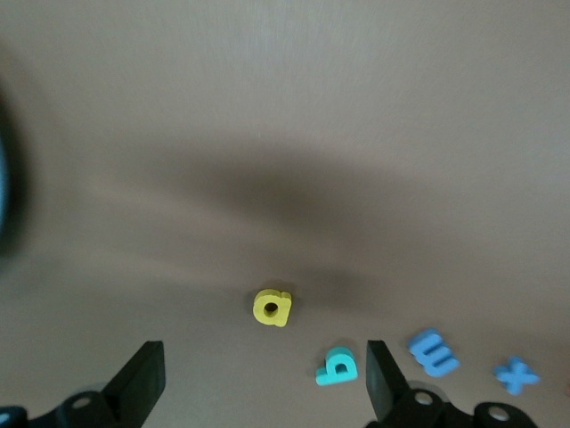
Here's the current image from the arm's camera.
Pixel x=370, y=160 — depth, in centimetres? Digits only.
21.2
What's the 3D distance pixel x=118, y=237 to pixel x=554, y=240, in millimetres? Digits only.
290
